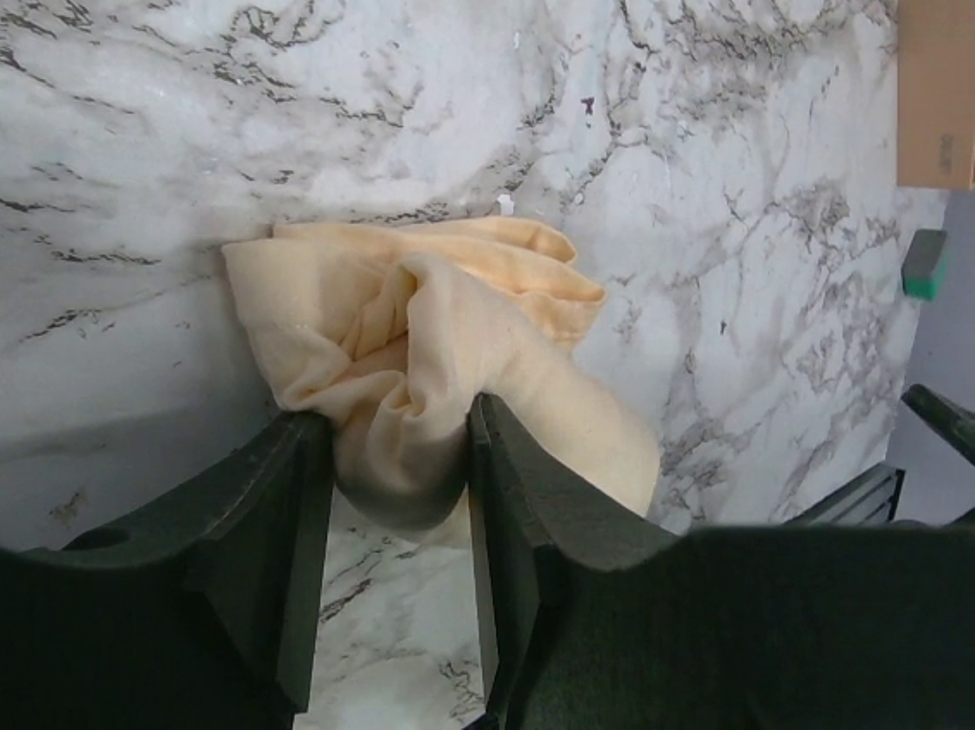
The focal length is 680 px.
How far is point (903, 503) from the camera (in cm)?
68.5
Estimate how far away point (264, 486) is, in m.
0.091
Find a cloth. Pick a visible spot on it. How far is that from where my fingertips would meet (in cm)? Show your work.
Where the fingertips would meet: at (398, 410), depth ≈ 14.9 cm
Cloth: at (379, 326), depth ≈ 14.0 cm
Ahead = object depth - fingertip depth = 14.0 - 14.9 = -0.9 cm
Right of the fingertips ≈ -0.3 cm
Down from the fingertips ≈ -1.9 cm
Distance = √(ahead² + right² + down²) = √((-0.9)² + (-0.3)² + (-1.9)²) = 2.1 cm
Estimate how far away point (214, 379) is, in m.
0.138
